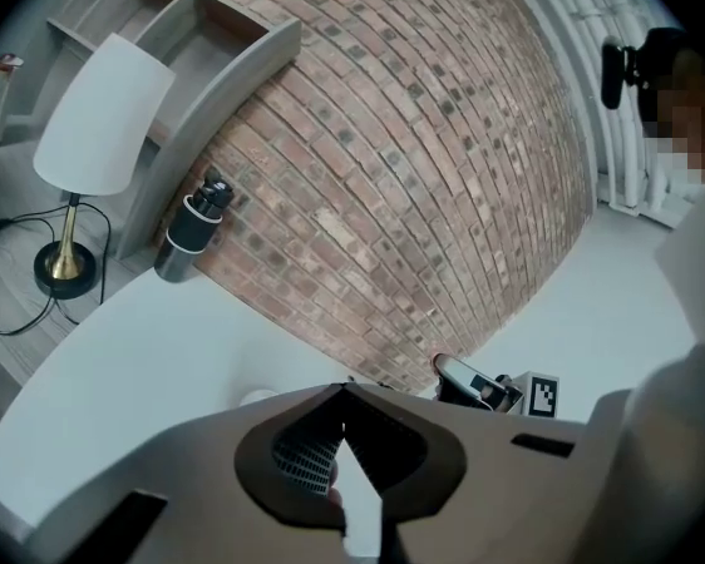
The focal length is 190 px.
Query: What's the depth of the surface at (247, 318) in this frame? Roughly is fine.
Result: 19 inches.
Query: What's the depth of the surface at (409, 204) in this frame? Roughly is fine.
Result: 20 inches.
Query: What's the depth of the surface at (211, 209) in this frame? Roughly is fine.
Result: 12 inches.
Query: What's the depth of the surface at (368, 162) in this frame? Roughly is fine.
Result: 17 inches.
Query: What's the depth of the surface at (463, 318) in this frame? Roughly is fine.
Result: 31 inches.
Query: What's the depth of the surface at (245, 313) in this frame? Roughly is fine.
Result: 19 inches.
